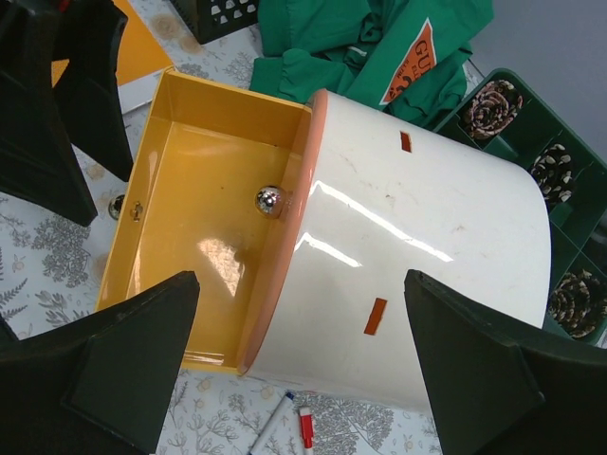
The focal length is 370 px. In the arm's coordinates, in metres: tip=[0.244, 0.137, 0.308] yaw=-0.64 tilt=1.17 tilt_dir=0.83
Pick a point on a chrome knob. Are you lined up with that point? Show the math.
Chrome knob: pixel (270, 199)
Spot straight below the gripper: (278, 295)
Gap right in the image ≈ -0.004 m
Gap up in the image ≈ 0.063 m
Image right, in the arm's axes = (cos(yaw), sin(yaw)) = (cos(-0.64), sin(-0.64)) = (0.802, -0.597)
Image up, in the arm's axes = (-sin(yaw), cos(yaw)) = (0.597, 0.802)
Move = gap right × image right + gap up × image up = -0.004 × (0.802, -0.597) + 0.063 × (0.597, 0.802) = (0.034, 0.053) m
Target = tip + move = (0.244, 0.137) + (0.034, 0.053) = (0.278, 0.190) m
Length of the move = √(0.034² + 0.053²) = 0.063 m
Lined up (within 0.02 m)? 0.063 ≥ 0.02, so no
